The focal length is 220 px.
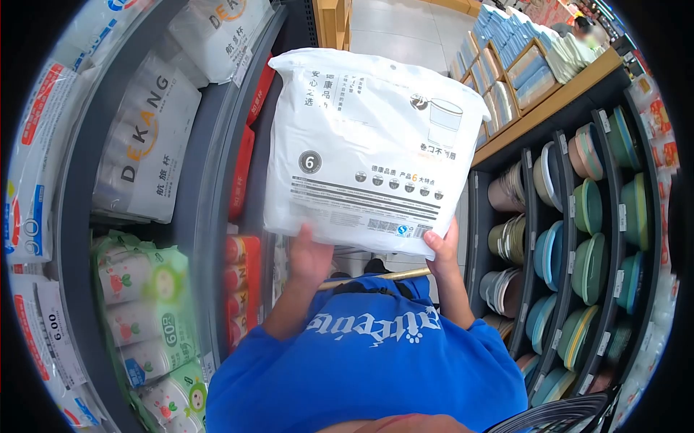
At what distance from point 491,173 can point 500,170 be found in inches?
3.56

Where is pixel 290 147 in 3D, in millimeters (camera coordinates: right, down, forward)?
(-70, -99, 269)

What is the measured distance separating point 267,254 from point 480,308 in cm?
166.7

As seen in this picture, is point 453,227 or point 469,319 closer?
point 453,227

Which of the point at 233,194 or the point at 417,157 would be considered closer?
the point at 417,157

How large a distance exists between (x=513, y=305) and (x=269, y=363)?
147.7 centimetres

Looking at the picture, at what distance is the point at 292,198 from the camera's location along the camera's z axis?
28.9 centimetres

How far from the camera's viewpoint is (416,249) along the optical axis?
32.9 cm

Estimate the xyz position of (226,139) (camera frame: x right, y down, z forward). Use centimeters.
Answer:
(-21.9, -15.7, 34.8)

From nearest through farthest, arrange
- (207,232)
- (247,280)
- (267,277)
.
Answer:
(207,232) < (247,280) < (267,277)

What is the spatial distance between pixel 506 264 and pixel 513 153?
48.71 inches

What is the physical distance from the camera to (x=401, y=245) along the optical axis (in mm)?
326

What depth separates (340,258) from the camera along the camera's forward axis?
1737 mm

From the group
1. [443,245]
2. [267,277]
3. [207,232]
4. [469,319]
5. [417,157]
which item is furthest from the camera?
[267,277]

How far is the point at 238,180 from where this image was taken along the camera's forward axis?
591mm

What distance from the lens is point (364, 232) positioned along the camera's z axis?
31.4cm

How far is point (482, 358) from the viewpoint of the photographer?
9.19 inches

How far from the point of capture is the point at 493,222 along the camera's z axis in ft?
5.056

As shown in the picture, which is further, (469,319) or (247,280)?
(247,280)

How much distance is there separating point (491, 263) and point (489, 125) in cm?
117.4

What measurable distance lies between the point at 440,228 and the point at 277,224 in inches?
9.54

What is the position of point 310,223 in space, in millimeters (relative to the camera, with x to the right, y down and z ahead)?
(-49, -2, 308)

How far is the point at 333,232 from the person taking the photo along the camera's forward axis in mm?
315
